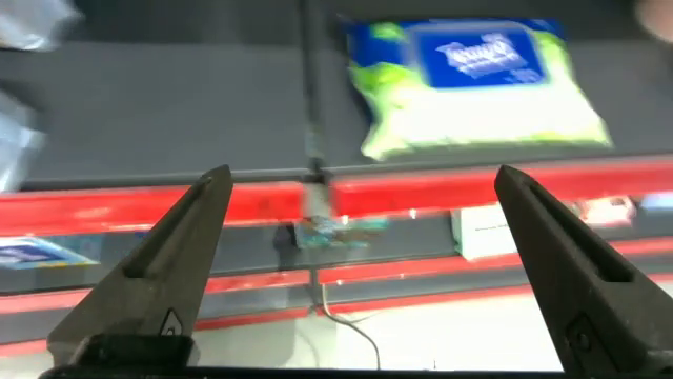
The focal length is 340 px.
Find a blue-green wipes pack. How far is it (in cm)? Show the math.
Position in the image: (478, 85)
Opposite edges: (361, 92), (573, 79)
Span in pixels = √((573 − 361)² + (92 − 79)²) = 212 px
Actual span ≈ 17.4 cm
Depth = focal length × actual span / span in pixels = 340 × 17.4 / 212 = 27.9 cm
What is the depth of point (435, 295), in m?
1.015
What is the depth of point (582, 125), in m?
0.283
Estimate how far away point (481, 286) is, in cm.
98.9
